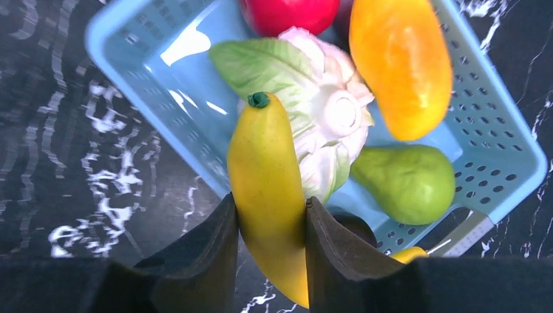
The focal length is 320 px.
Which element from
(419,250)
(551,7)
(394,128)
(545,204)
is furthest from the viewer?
(545,204)

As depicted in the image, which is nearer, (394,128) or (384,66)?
(384,66)

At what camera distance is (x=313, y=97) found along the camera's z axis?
0.703 feet

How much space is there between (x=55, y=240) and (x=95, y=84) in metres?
0.15

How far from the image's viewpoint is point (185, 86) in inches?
11.10

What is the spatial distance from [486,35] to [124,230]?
1.315 feet

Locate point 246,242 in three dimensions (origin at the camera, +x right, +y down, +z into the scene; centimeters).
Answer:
(-1.3, 3.6, 13.5)

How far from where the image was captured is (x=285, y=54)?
21.4cm

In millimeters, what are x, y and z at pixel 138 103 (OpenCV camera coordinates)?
(-86, -33, 199)

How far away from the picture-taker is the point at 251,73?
21.6 centimetres

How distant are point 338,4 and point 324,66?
0.06m

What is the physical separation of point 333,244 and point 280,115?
0.152 feet

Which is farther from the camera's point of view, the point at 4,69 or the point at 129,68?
the point at 4,69

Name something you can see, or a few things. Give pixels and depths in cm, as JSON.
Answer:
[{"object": "banana", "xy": [267, 164], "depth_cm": 11.0}, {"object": "basket", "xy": [185, 53], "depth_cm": 27.7}]

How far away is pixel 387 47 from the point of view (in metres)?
0.21

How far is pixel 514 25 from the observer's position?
1.056 ft

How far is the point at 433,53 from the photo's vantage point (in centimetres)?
21.2

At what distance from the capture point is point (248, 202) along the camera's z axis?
0.12 metres
